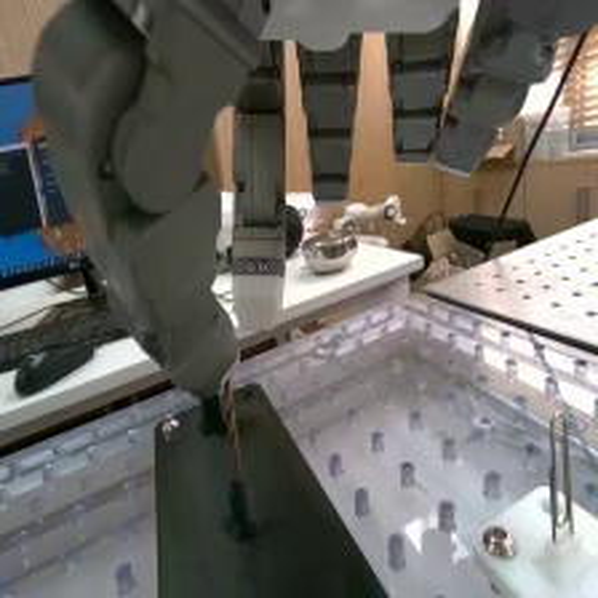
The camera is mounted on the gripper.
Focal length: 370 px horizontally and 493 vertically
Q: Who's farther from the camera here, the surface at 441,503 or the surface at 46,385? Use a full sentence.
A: From the camera's viewpoint, the farther of the surface at 441,503 and the surface at 46,385 is the surface at 46,385.
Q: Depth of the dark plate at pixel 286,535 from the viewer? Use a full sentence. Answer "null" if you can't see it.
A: The dark plate at pixel 286,535 lies at roughly 14.3 centimetres from the camera.
